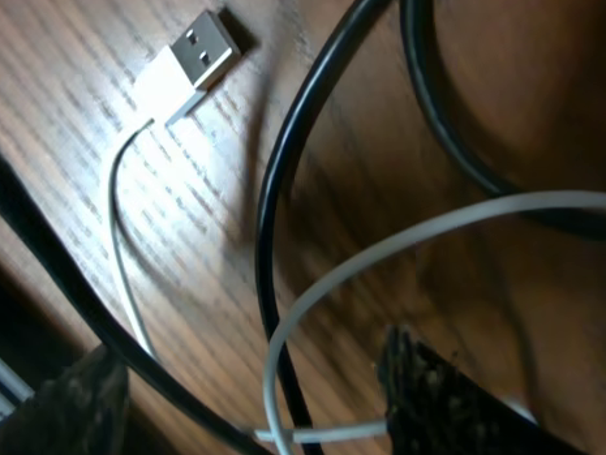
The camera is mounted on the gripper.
<question>Is the gap between the fingertips and the plug at (189, 64) smaller than 4 centimetres? (Y/N)</question>
<answer>N.</answer>
